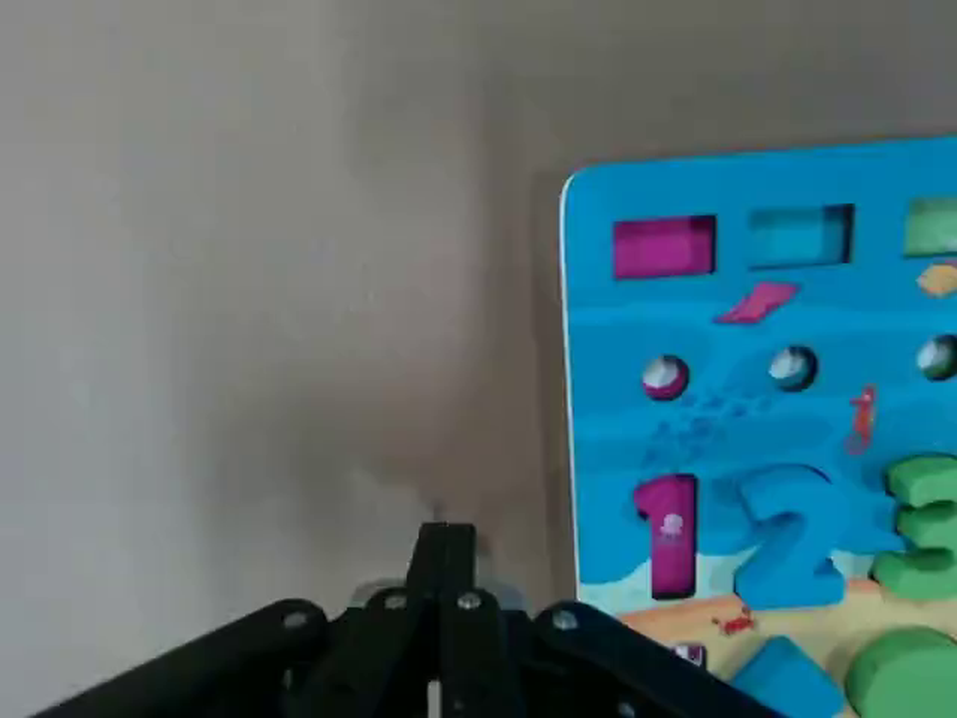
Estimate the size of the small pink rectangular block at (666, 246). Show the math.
Actual size ~ 2.5 cm
Edges: (613, 250), (713, 244)
Apparent size = sqrt((713 - 613)**2 + (250 - 244)**2) = 100 px
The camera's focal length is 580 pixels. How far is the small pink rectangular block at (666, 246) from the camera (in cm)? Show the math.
Distance from the camera = focal length * actual size / apparent size = 580 * 2.5 / 100 = 14.5 cm
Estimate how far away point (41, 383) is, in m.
0.156
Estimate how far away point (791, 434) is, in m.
0.151
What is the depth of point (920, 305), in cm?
14.3
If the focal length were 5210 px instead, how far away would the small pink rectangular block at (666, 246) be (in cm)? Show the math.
Distance from the camera = focal length * actual size / apparent size = 5210 * 2.5 / 100 = 130.2 cm
